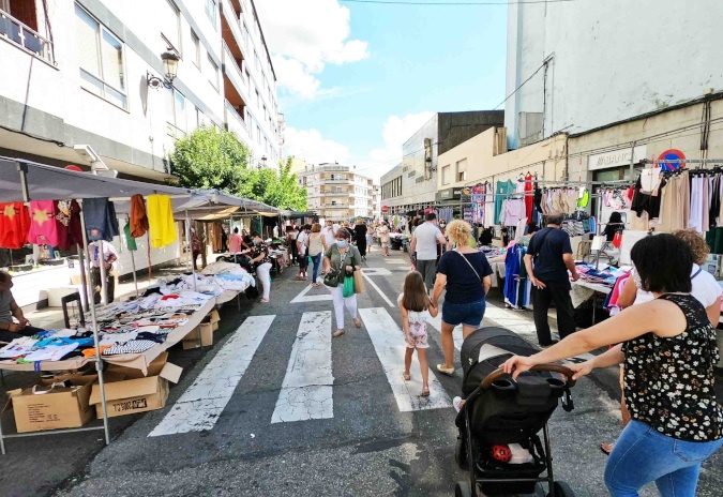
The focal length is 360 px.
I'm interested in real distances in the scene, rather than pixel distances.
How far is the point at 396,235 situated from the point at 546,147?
11.2m

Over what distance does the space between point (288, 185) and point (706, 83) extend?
22.7 m

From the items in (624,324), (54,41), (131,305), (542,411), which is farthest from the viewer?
(54,41)

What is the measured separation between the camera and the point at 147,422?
3748 millimetres

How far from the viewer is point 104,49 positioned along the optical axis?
360 inches

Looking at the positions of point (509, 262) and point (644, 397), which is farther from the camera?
point (509, 262)

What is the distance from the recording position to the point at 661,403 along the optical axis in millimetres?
1658

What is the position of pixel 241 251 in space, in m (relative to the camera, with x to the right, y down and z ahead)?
(-3.75, 0.08, 11.30)

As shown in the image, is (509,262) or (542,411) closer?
(542,411)

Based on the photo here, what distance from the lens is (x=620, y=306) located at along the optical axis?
12.7 ft

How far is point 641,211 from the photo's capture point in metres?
5.72

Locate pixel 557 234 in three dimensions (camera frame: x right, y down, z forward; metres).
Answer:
(2.86, -0.21, 5.27)

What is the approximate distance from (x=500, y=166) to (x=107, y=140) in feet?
48.6

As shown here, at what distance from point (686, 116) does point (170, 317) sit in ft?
35.3

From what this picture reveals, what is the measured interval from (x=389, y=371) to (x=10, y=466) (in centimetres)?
380

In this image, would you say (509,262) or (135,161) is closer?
(509,262)

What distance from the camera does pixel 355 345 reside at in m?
5.75

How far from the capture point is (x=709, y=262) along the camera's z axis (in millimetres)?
5867

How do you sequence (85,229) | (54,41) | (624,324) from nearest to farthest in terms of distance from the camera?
(624,324) < (85,229) < (54,41)

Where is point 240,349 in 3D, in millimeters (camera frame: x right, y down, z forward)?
(-1932, 1616, 5766)

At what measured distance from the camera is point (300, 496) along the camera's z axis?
2662 millimetres

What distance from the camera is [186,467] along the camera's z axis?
302 centimetres

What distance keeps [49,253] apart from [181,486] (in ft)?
30.3
